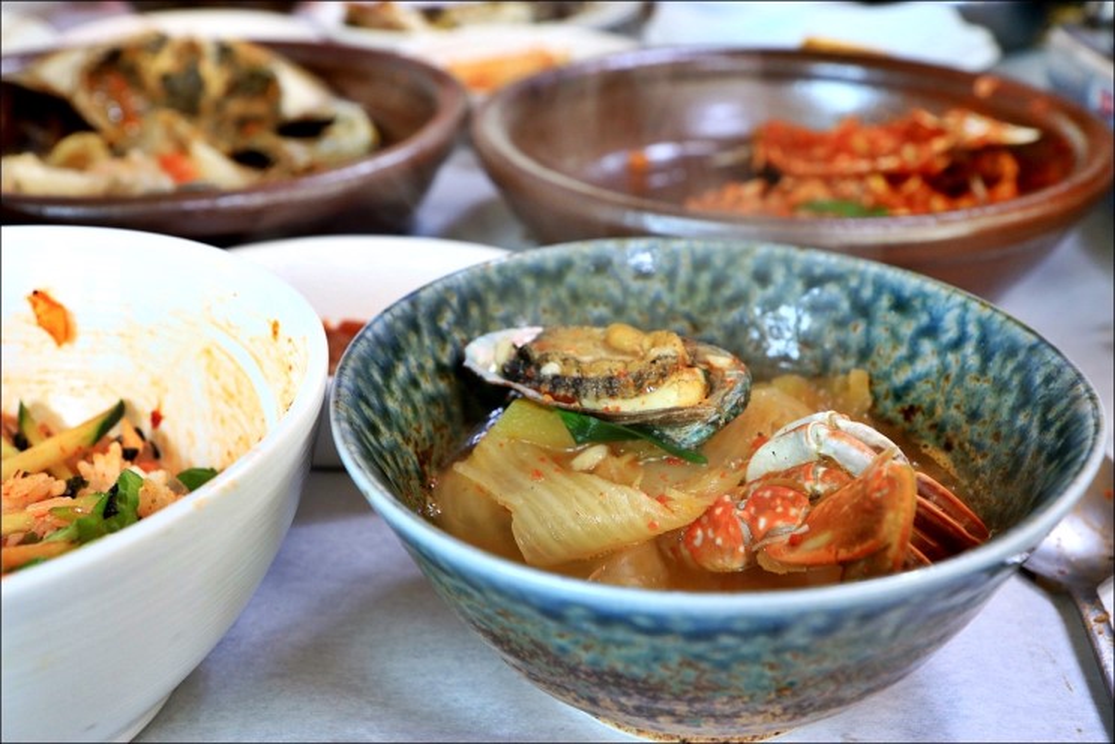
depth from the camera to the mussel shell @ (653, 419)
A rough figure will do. 34cm
